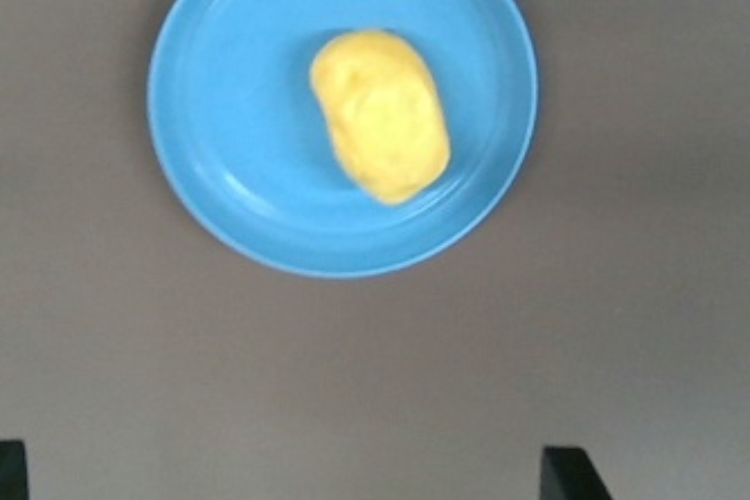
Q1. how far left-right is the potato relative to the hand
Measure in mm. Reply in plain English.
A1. Probably 24 millimeters right.

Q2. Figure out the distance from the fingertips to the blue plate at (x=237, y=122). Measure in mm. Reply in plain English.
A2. roughly 310 millimeters

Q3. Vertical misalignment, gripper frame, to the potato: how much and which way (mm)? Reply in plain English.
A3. Just 61 millimeters up.

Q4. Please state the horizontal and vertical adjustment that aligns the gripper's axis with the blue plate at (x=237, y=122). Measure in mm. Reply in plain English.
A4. You'd move 46 millimeters left and 38 millimeters up.

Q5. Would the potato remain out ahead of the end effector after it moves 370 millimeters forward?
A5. No.

